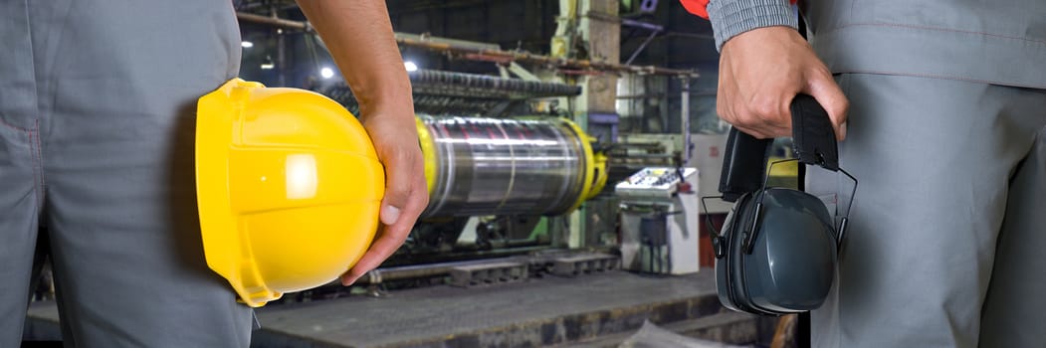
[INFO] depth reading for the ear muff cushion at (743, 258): 1.34 meters
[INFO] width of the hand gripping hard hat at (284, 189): 0.18 meters
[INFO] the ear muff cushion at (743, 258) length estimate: 0.11 meters
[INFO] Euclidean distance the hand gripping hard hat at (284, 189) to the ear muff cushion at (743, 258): 0.43 meters
